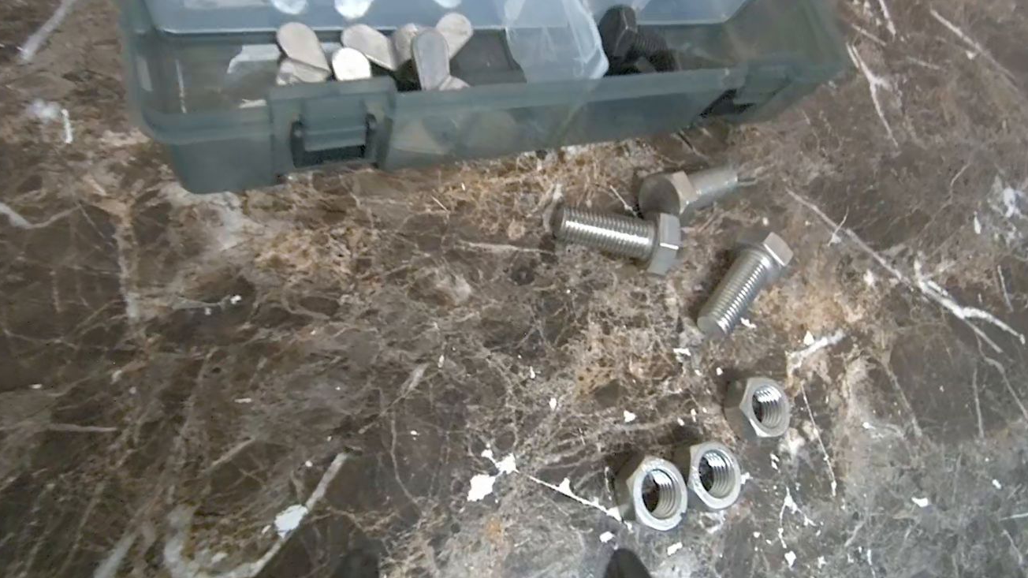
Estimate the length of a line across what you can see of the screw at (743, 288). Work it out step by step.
Real size ≈ 5.3 cm
Opposite edges: (713, 336), (777, 235)
Size in the image = √((777 - 713)² + (336 - 235)²) = 120 px
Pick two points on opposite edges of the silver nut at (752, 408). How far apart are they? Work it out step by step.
Real size ≈ 2.9 cm
Opposite edges: (724, 408), (790, 408)
Size in the image = 790 - 724 = 66 px
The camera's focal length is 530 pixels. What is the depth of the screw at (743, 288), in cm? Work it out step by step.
Depth = focal length × real size / size in the image = 530 × 5.3 / 120 = 23.4 cm
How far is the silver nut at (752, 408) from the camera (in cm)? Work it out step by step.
Depth = focal length × real size / size in the image = 530 × 2.9 / 66 = 23.3 cm
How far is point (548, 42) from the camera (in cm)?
21.9
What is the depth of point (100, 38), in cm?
19.4
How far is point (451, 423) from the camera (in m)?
0.192
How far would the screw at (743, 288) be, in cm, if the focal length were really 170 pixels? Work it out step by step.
Depth = focal length × real size / size in the image = 170 × 5.3 / 120 = 7.5 cm
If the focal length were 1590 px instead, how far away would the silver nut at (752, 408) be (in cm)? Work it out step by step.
Depth = focal length × real size / size in the image = 1590 × 2.9 / 66 = 69.9 cm
